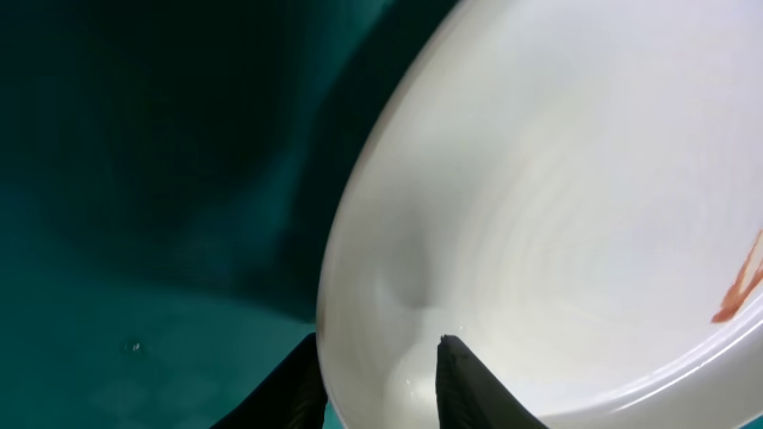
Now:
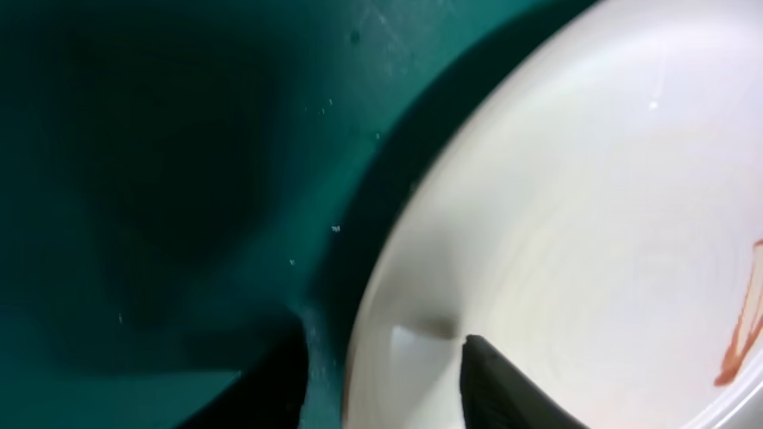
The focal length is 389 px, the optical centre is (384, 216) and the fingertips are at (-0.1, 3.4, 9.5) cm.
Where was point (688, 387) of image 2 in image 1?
[685, 324]
